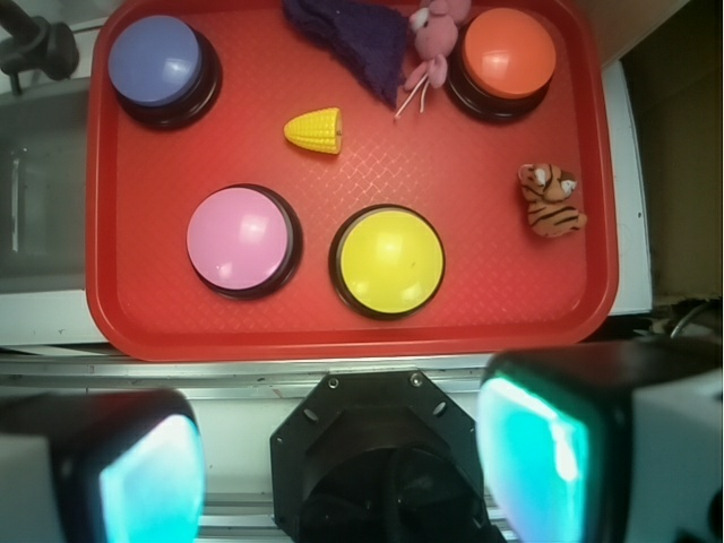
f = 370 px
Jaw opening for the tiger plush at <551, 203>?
3.2 cm

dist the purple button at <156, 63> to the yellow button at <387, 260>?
21.9 cm

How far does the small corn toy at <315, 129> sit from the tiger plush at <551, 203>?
17.4 cm

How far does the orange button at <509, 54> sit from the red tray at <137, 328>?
34.3 cm

